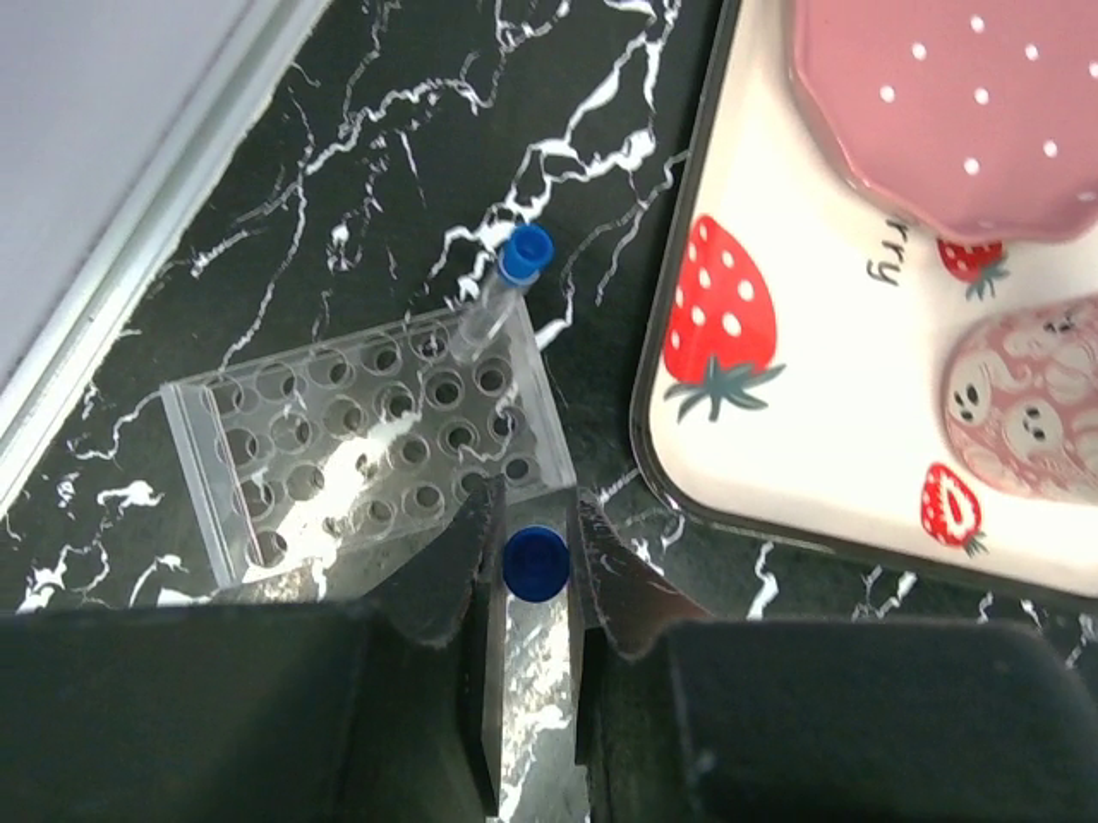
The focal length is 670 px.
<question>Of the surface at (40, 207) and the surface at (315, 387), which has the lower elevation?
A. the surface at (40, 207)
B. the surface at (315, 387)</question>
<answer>B.</answer>
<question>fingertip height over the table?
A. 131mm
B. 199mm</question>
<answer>A.</answer>
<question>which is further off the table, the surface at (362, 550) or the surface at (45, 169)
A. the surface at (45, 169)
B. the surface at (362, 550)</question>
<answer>A.</answer>
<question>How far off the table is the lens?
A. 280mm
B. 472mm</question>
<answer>A.</answer>
